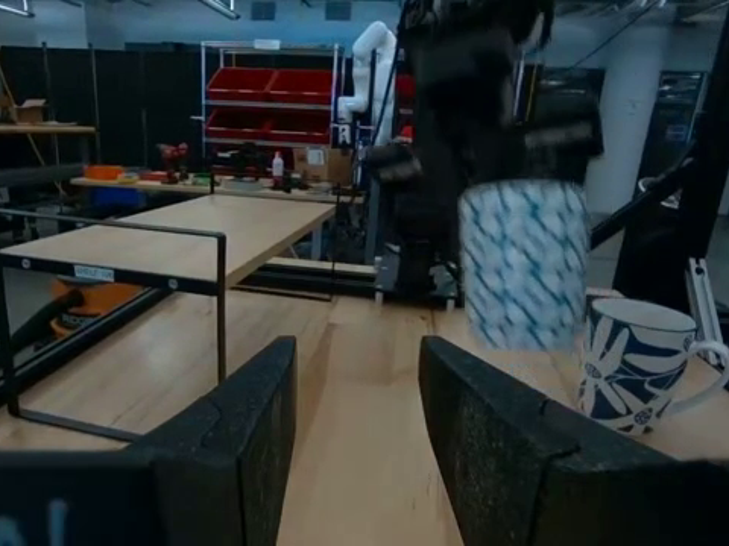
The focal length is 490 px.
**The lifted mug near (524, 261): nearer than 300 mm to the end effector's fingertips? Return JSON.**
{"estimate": true}

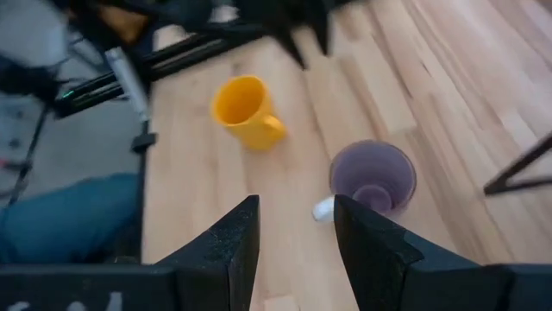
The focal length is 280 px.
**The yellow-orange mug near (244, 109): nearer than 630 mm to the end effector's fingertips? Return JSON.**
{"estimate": true}

